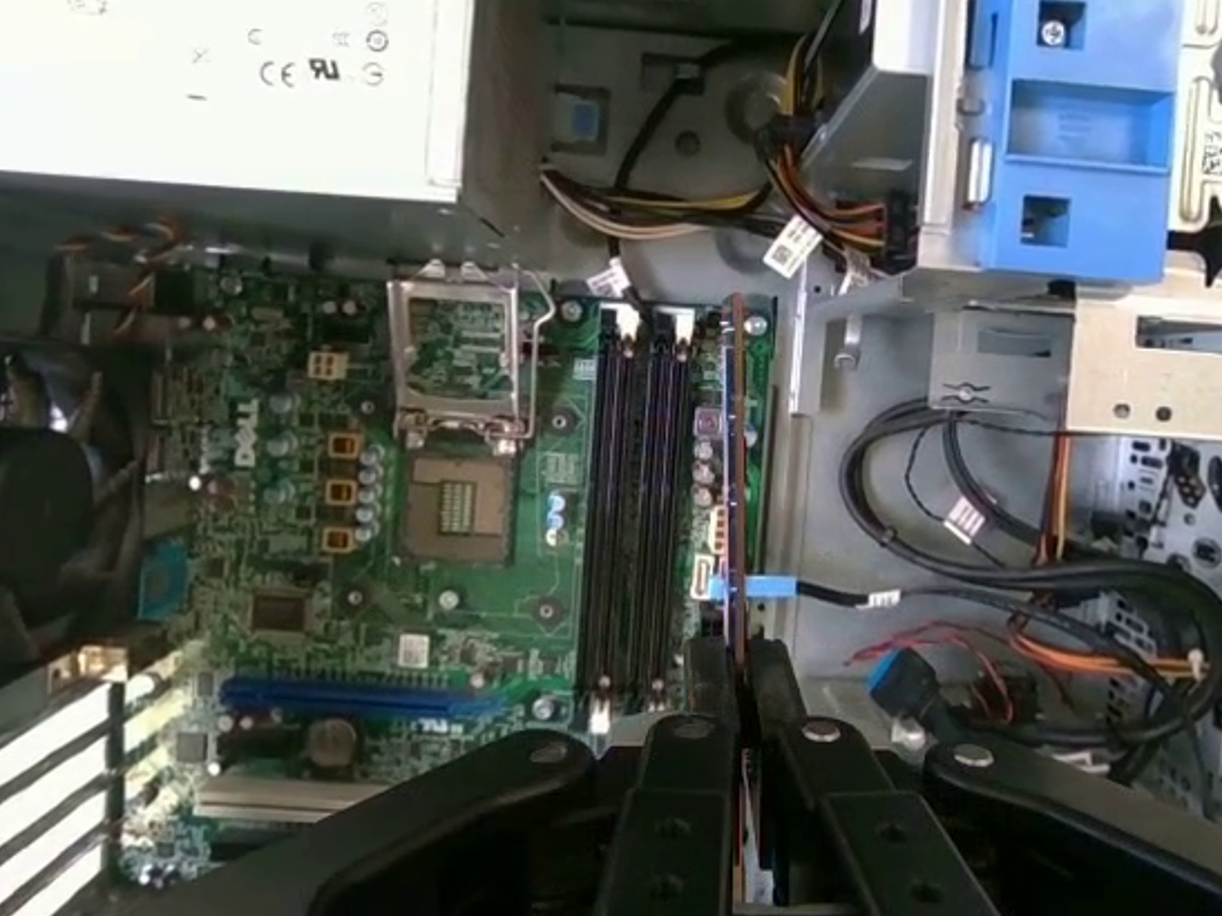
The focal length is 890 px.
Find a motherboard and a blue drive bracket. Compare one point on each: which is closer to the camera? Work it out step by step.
Motherboard: at (454, 546), depth ≈ 34.4 cm
Blue drive bracket: at (1073, 54), depth ≈ 19.1 cm
Compare the depths: 19.1 < 34.4
Closer: blue drive bracket
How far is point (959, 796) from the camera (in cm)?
10.1
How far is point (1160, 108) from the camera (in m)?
0.20
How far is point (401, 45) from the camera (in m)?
0.20
